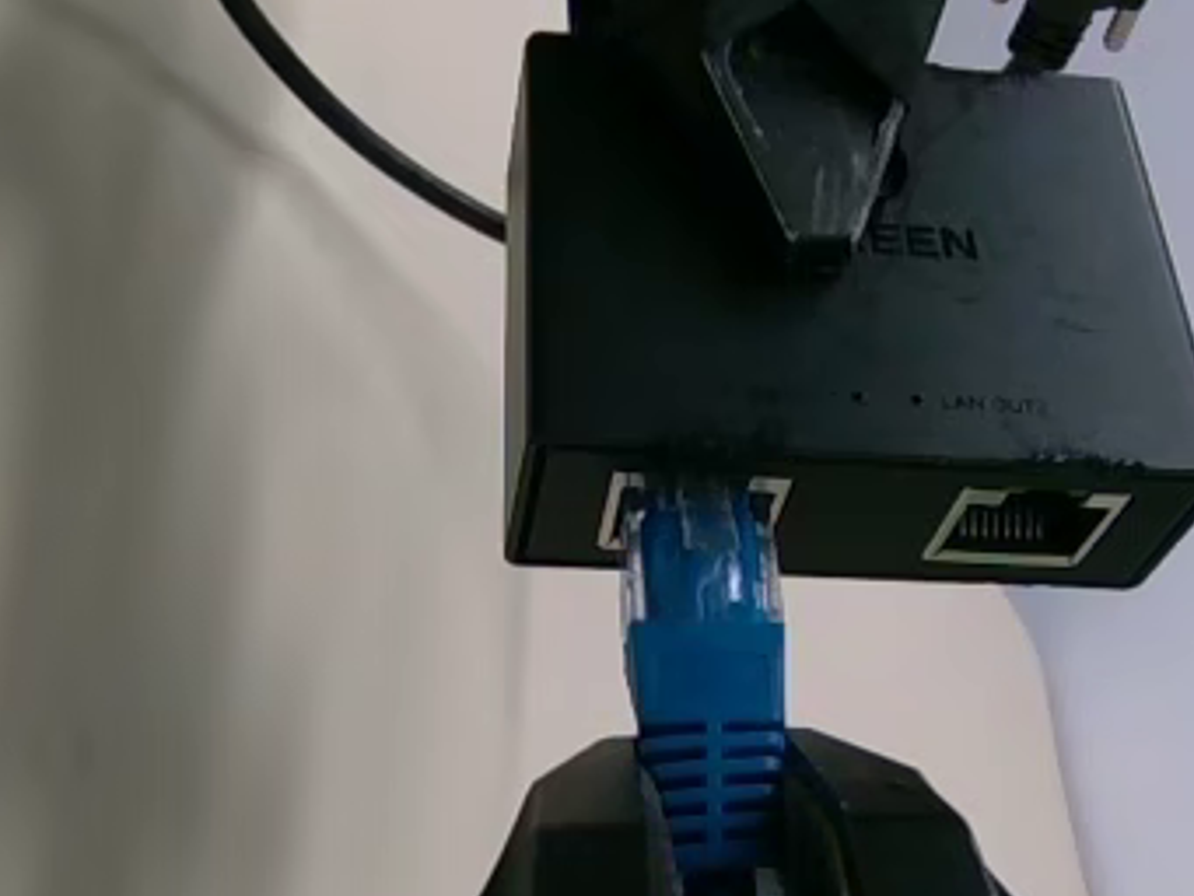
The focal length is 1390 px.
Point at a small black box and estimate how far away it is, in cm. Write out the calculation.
Location: (982, 407)
Edge pixels: (514, 299), (1186, 325)
Apparent span = √((1186 - 514)² + (325 - 299)²) = 673 px
Actual span ≈ 5.9 cm
Depth = focal length × actual span / apparent span = 1390 × 5.9 / 673 = 12.2 cm
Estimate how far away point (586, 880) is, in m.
0.08
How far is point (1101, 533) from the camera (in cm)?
11.9
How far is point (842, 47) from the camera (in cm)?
11.9
